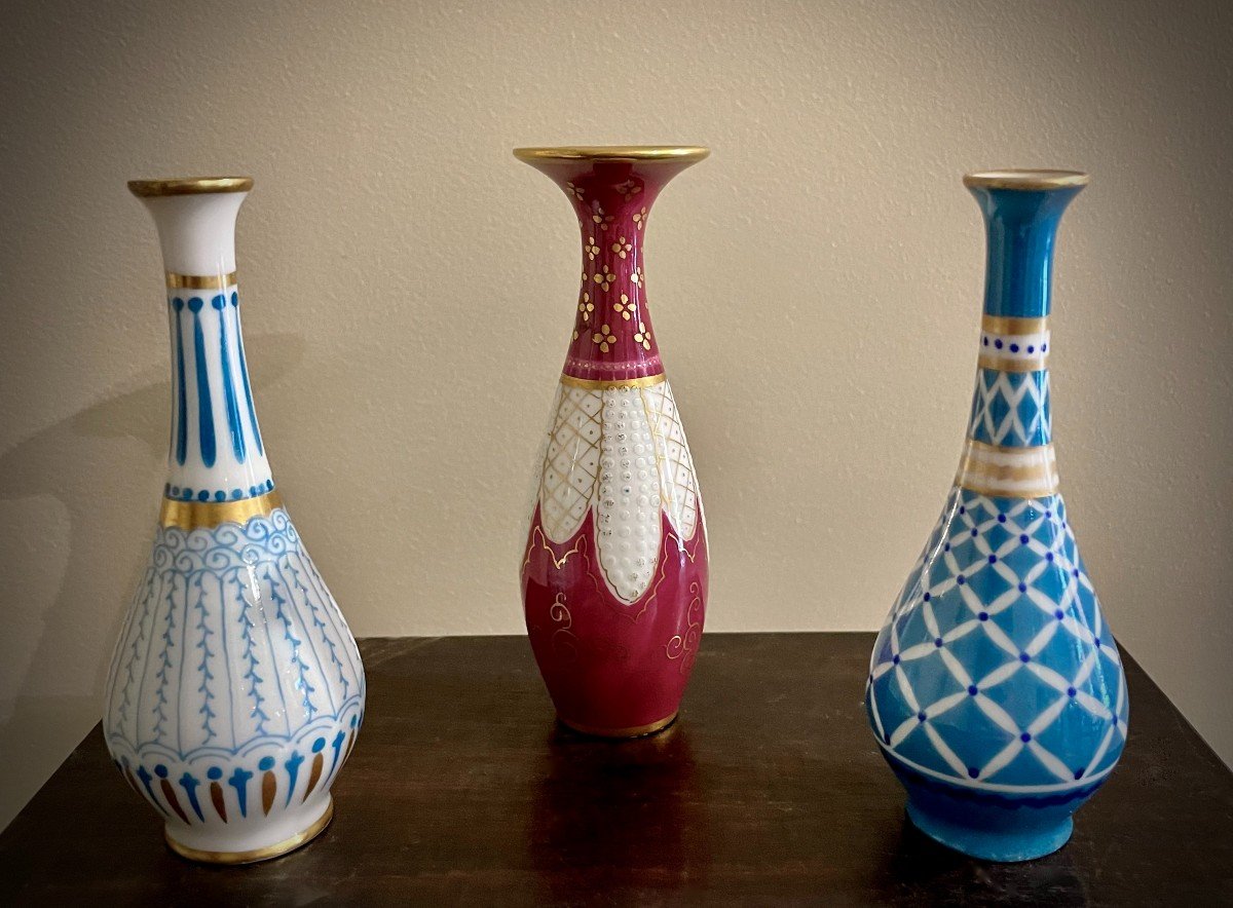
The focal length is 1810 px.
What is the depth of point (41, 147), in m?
0.46
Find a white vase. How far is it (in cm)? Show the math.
Location: (227, 592)
Edge pixels: (192, 183), (241, 863)
Span in the image = sqrt((241 - 192)**2 + (863 - 183)**2) = 682 px
Physical span ~ 13.4 cm
Depth = focal length * physical span / span in the image = 1810 * 13.4 / 682 = 35.6 cm
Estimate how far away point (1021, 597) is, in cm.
35.2
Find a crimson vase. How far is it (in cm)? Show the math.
Location: (612, 477)
Edge pixels: (612, 152), (618, 733)
Span in the image = sqrt((618 - 612)**2 + (733 - 152)**2) = 581 px
Physical span ~ 12.7 cm
Depth = focal length * physical span / span in the image = 1810 * 12.7 / 581 = 39.6 cm
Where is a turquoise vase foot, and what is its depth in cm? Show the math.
Location: (992, 835)
Edge pixels: (912, 825), (1065, 844)
Span in the image = sqrt((1065 - 912)**2 + (844 - 825)**2) = 154 px
Physical span ~ 3.1 cm
Depth = focal length * physical span / span in the image = 1810 * 3.1 / 154 = 36.4 cm
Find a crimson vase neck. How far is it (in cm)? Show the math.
Location: (611, 253)
Edge pixels: (611, 149), (614, 381)
Span in the image = sqrt((614 - 611)**2 + (381 - 149)**2) = 232 px
Physical span ~ 5.0 cm
Depth = focal length * physical span / span in the image = 1810 * 5.0 / 232 = 39.0 cm
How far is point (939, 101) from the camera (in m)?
0.46
